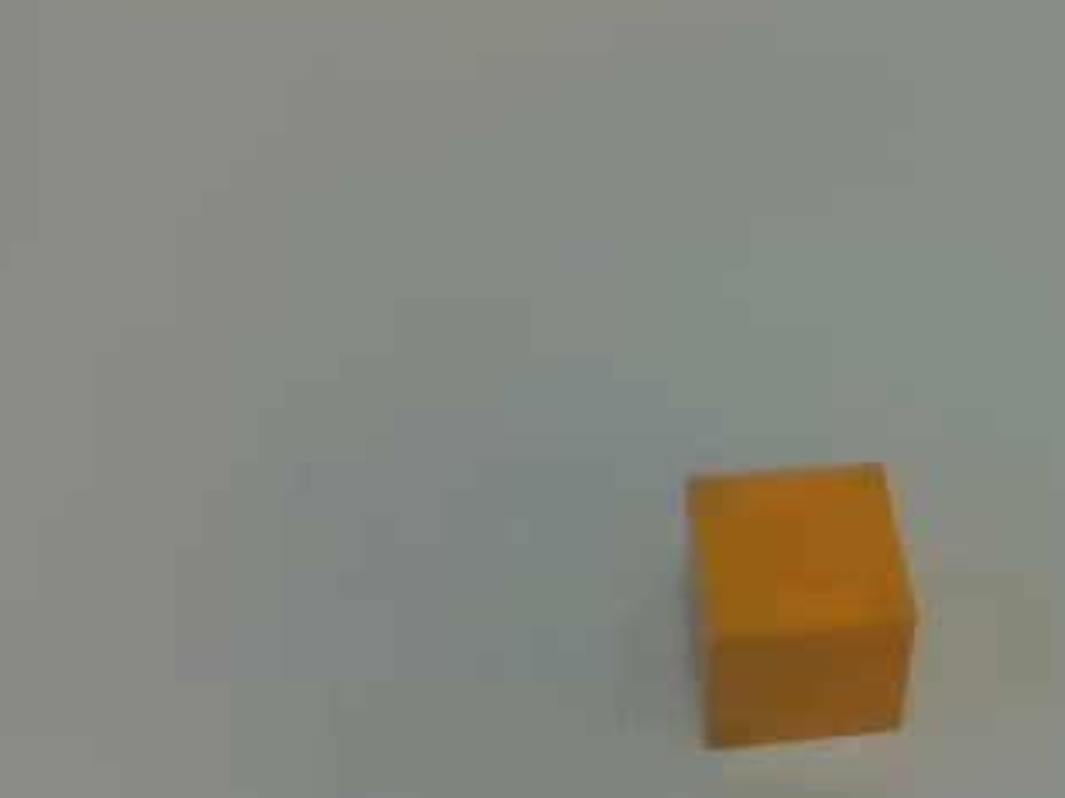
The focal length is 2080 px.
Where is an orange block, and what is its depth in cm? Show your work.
Pixel: (806, 604)
Endpoints: (789, 470), (815, 739)
Size in pixels = sqrt((815 - 789)**2 + (739 - 470)**2) = 270 px
True size ~ 5.5 cm
Depth = focal length * true size / size in pixels = 2080 * 5.5 / 270 = 42.4 cm
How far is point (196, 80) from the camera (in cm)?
54.4
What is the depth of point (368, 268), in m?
0.51
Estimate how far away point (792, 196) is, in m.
0.53
